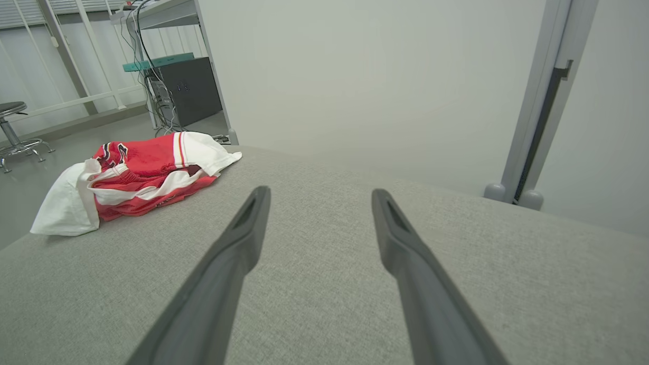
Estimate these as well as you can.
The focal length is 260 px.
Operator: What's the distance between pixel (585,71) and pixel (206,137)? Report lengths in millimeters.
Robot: approximately 679 mm
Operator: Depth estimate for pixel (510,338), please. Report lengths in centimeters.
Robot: approximately 17.8 cm
